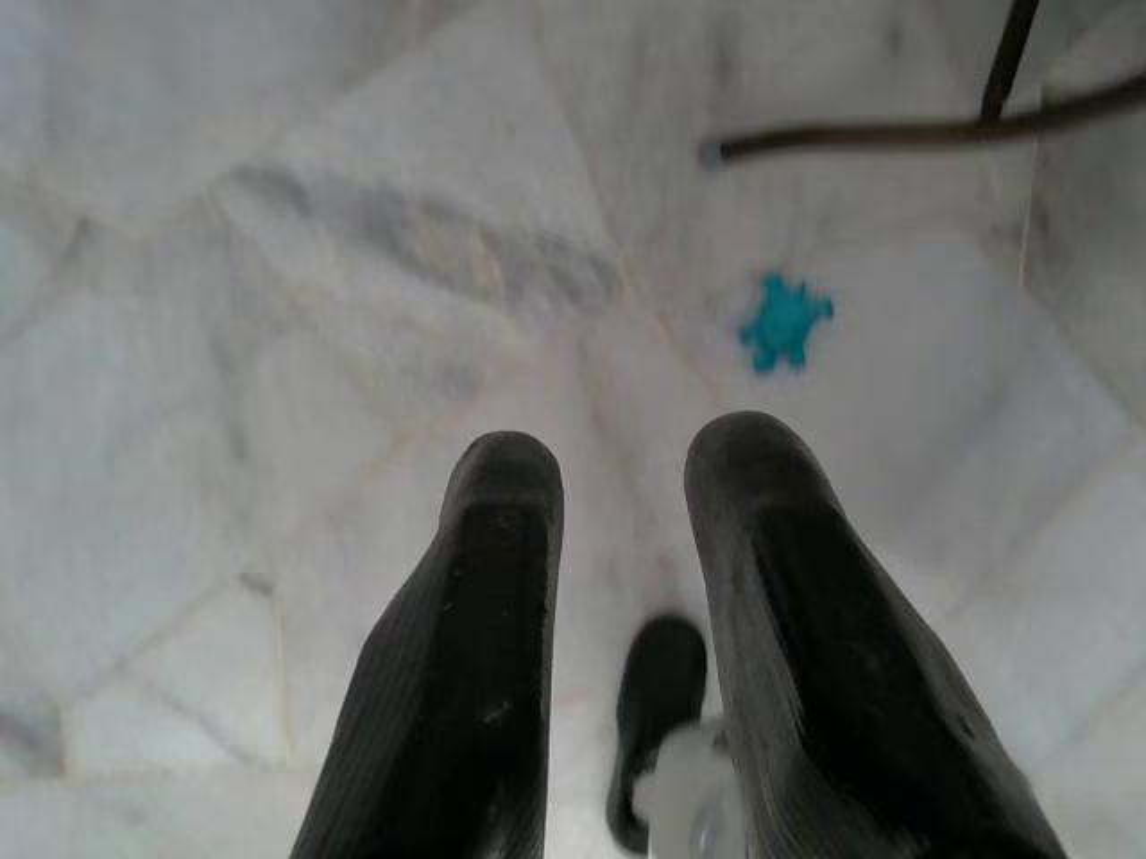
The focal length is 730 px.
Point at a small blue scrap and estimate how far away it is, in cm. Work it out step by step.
Position in the image: (778, 335)
Endpoints: (766, 372), (804, 282)
Apparent span = sqrt((804 - 766)**2 + (372 - 282)**2) = 98 px
Physical span ~ 9.2 cm
Depth = focal length * physical span / apparent span = 730 * 9.2 / 98 = 68.5 cm
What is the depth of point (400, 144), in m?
0.692
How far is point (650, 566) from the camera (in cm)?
64.3
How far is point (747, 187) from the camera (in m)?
0.685
